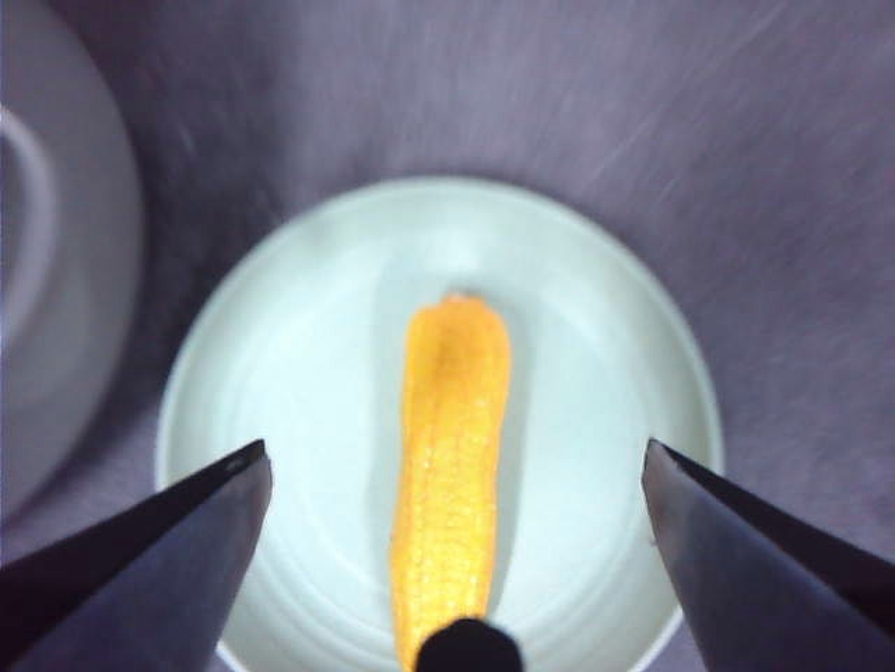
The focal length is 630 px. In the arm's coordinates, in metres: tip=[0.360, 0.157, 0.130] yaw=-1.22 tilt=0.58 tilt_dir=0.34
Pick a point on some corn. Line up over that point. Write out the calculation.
Corn: pixel (450, 476)
Spot straight below the gripper: (454, 461)
Gap right in the picture ~ -0.002 m
Gap up in the picture ~ -0.005 m
Picture right, in the arm's axes = (cos(yaw), sin(yaw)) = (cos(-1.22), sin(-1.22)) = (0.344, -0.939)
Picture up, in the arm's axes = (-sin(yaw), cos(yaw)) = (0.939, 0.344)
Move = gap right * picture right + gap up * picture up = -0.002 * (0.344, -0.939) + (-0.005) * (0.939, 0.344) = (-0.005, 0.000) m
Goal = tip + move = (0.360, 0.157) + (-0.005, 0.000) = (0.355, 0.157) m
Distance to move = sqrt((-0.005)**2 + 0.000**2) = 0.005 m
Lined up before moving (within 0.02 m)? 0.005 < 0.02, so yes
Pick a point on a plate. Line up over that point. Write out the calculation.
Plate: pixel (616, 364)
Spot straight below the gripper: (454, 461)
Gap right in the picture ~ 0.062 m
Gap up in the picture ~ 0.038 m
Picture right, in the arm's axes = (cos(yaw), sin(yaw)) = (cos(-1.22), sin(-1.22)) = (0.344, -0.939)
Picture up, in the arm's axes = (-sin(yaw), cos(yaw)) = (0.939, 0.344)
Move = gap right * picture right + gap up * picture up = 0.062 * (0.344, -0.939) + 0.038 * (0.939, 0.344) = (0.057, -0.045) m
Goal = tip + move = (0.360, 0.157) + (0.057, -0.045) = (0.417, 0.112) m
Distance to move = sqrt(0.057**2 + (-0.045)**2) = 0.073 m
Lined up before moving (within 0.02 m)? 0.073 >= 0.02, so no
